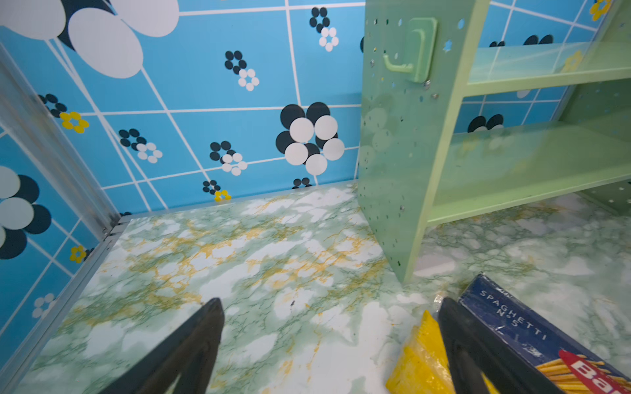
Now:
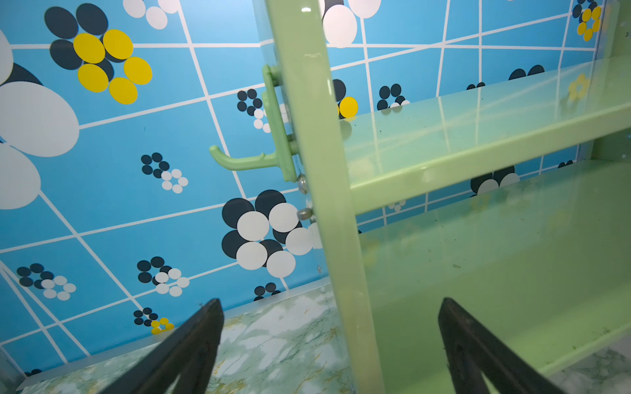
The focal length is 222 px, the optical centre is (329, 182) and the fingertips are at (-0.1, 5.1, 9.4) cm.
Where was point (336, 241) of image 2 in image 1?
[455, 112]
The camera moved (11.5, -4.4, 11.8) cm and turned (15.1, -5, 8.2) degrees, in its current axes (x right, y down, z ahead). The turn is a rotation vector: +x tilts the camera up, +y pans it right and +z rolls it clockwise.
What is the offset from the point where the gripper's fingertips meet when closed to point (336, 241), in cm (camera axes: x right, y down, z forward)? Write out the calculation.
In image 1: (455, 112)
Lens distortion: small
With the camera's turn undone = (455, 112) rotated by (-15.1, 5, -8.2) degrees = (466, 152)
Shift in x = 466 - 336 = 130 px
Pixels from centre = 466 - 329 = 137 px
Depth = (focal length × move right - pixels from centre × move ahead) / shift = (222 × 11.5 - 137 × 11.8) / 130 = (2553 - 1616.6) / 130 = 936.4 / 130 = 7.2 cm
Right of the camera = (x - centre x) × depth / focal length = (336 - 329) × 7.2 / 222 = 0.2 cm
Down from the camera = (y - centre y) × depth / focal length = (241 - 182) × 7.2 / 222 = 1.9 cm
From the fingertips = (right, down, depth) - fingertips = (0.2, 1.9, 7.2) - (-0.1, 5.1, 9.4) = (0.3, -3.2, -2.2) cm
Would the fingertips close on that exact spot? no
